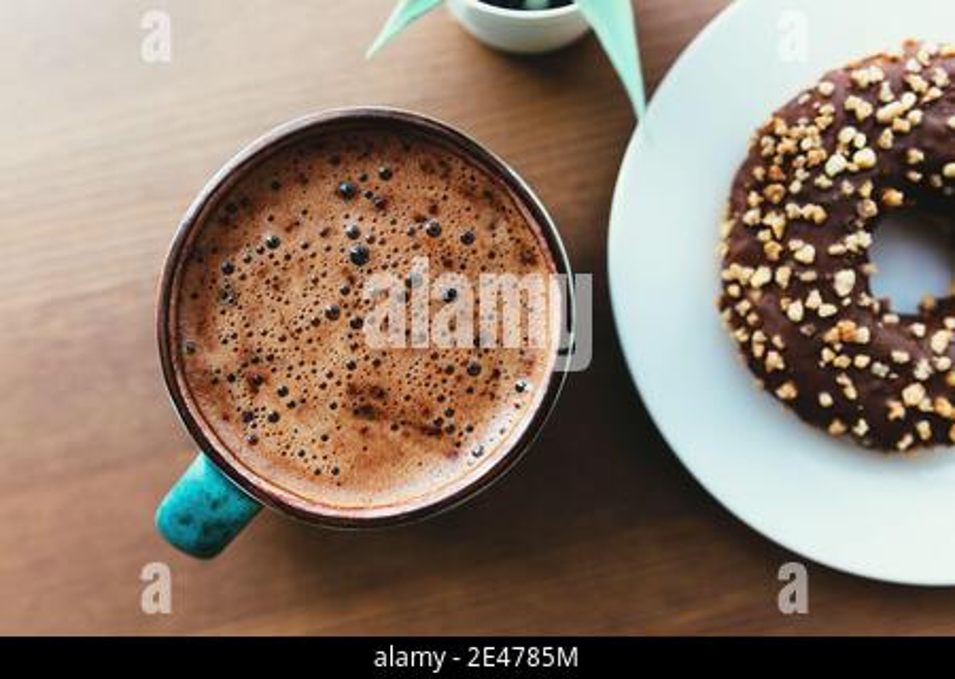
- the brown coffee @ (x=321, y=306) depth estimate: 40.4 cm.
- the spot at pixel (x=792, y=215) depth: 41.9 cm.
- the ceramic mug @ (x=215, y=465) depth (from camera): 40.1 cm.
